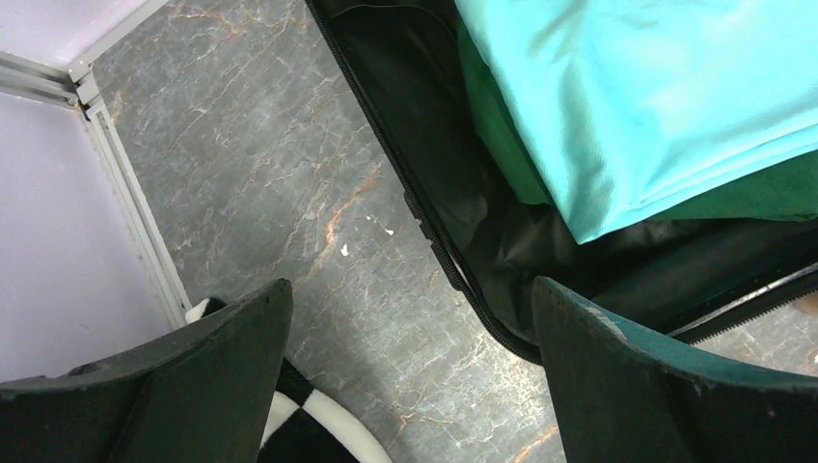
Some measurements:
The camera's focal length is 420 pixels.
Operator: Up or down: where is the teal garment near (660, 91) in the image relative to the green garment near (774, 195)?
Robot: Up
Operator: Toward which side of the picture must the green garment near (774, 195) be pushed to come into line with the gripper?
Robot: Left
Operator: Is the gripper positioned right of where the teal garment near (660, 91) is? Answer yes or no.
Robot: No
